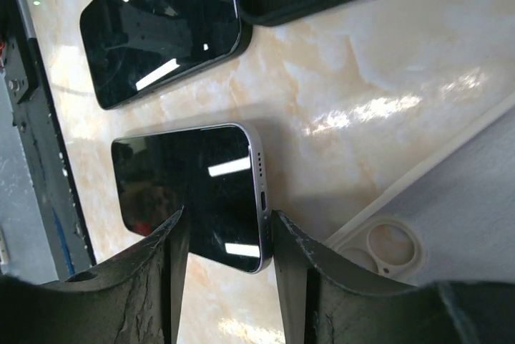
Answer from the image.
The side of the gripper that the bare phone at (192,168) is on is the left.
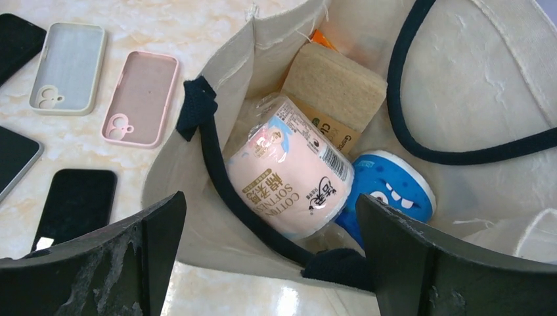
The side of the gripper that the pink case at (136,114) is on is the left.
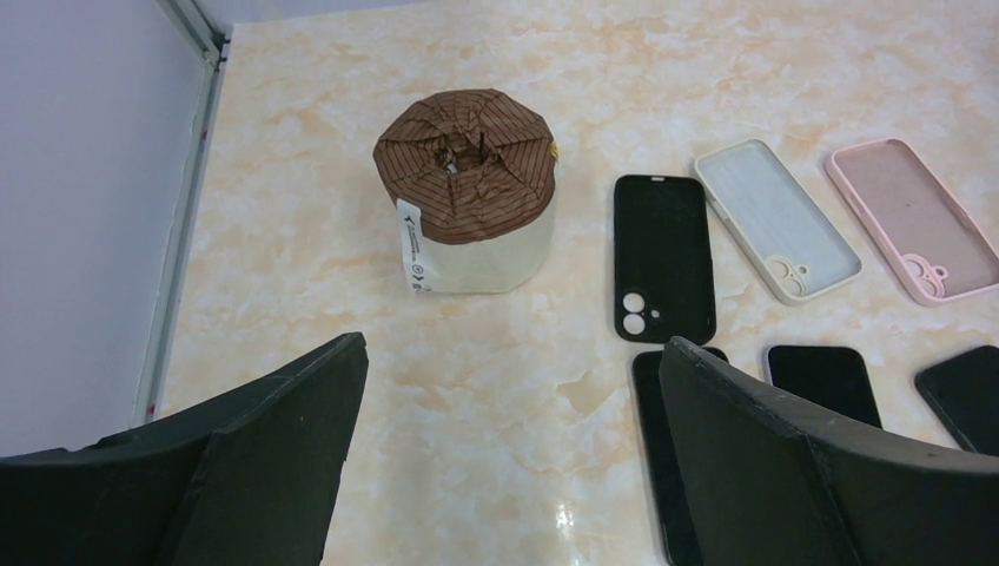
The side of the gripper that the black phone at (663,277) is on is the right.
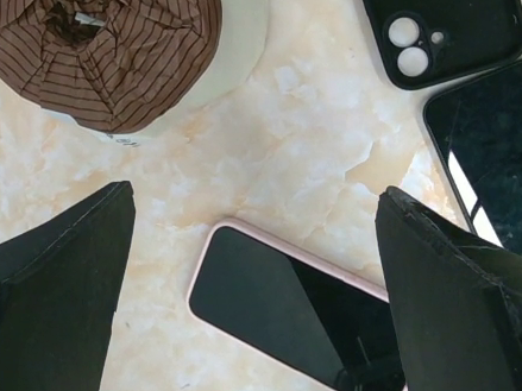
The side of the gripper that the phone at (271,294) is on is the right.
